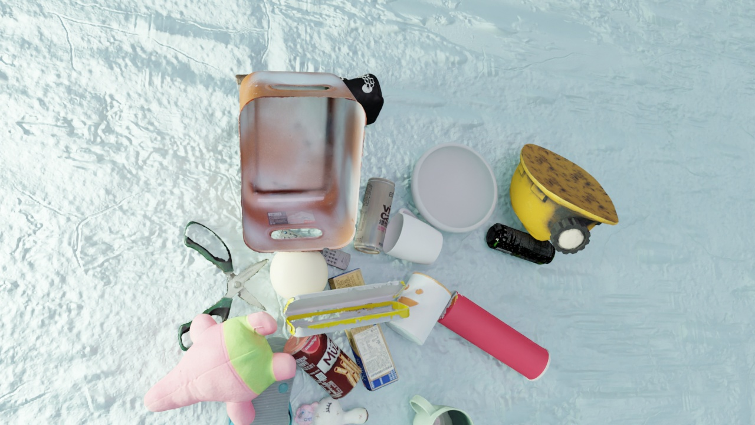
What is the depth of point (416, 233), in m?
0.974
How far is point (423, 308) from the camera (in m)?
0.937
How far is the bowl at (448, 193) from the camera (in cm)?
105.2
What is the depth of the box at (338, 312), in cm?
88.4
